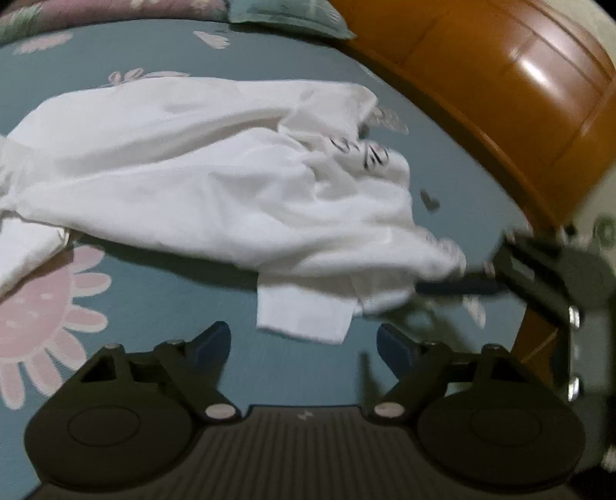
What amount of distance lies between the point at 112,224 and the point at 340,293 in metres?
0.150

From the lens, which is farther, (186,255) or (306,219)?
(306,219)

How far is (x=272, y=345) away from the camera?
0.499 feet

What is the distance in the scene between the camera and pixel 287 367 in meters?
0.148

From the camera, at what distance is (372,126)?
41.1 centimetres

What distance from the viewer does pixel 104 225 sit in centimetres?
13.8

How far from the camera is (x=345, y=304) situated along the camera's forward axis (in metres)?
0.183

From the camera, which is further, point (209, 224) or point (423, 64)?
point (423, 64)

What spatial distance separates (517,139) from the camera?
0.518 m

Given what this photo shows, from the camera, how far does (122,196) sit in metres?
0.149

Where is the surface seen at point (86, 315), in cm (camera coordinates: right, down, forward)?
(-11.2, 2.8, 11.4)

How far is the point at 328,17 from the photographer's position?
635mm

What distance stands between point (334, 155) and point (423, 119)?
22.30 inches

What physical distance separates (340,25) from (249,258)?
0.912 meters

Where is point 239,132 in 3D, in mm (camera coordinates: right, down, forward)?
(-51, -98, 202)

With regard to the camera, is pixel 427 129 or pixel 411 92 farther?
pixel 411 92

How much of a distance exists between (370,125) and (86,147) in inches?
15.38

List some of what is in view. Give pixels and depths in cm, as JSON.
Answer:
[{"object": "crumpled white shirt", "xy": [215, 184], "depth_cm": 16.0}, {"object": "teal bedsheet", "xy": [161, 307], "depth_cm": 13.7}]
